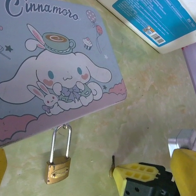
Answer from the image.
the padlock seen at [57, 168] left-right relation to gripper: left
in-plane offset from the gripper axis to the cartoon tin seen at [35, 57]: left: 4.7cm / up: 3.0cm
fingertip approach offset of the padlock seen at [57, 168]: 5.4cm
EE-frame vertical error the padlock seen at [57, 168]: down: 9.4cm
the cartoon tin seen at [35, 57] depth value: 14.7cm
